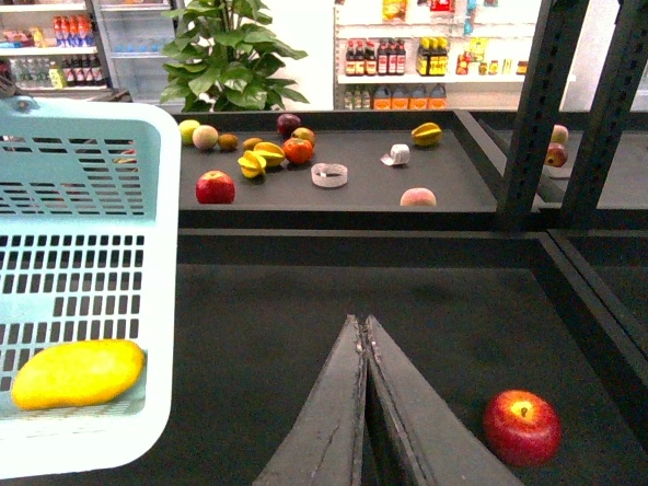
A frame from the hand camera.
how far till the fingertips are even with the basket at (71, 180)
(in mm)
Approx. 334 millimeters.

Does the basket lie on the left-hand or right-hand side of the gripper?
Left.

